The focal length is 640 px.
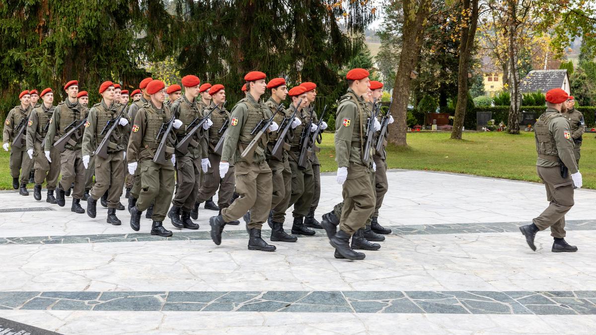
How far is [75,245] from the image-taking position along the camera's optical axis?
729cm

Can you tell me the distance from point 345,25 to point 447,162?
718cm

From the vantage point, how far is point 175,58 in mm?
23500

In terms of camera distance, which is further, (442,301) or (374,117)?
(374,117)

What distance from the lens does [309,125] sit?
26.4ft

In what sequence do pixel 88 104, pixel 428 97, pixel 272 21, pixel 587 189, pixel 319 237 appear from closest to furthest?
pixel 319 237
pixel 587 189
pixel 88 104
pixel 272 21
pixel 428 97

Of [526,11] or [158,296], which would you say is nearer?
[158,296]

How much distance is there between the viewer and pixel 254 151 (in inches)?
276

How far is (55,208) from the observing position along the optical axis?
1027cm

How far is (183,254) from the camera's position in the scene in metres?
6.86

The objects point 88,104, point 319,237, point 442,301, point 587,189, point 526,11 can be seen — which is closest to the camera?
point 442,301

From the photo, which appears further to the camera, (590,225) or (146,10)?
(146,10)

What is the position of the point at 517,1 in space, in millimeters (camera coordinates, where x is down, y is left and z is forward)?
(-8478, -11232, 32938)

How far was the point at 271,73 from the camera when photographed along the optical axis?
73.6 feet

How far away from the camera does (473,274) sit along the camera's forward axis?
612 cm

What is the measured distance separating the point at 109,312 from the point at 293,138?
146 inches

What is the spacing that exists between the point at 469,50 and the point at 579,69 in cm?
4301

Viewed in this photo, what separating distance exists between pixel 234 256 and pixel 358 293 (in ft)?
5.96

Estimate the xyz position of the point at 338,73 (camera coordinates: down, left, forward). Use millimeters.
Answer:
(-3597, -1543, 24562)

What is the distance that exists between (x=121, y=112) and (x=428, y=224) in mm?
4660

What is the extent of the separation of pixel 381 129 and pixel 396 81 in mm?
15851

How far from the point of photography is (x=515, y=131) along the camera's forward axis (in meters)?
37.6

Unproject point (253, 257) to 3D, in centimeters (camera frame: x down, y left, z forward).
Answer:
(94, 47, 672)
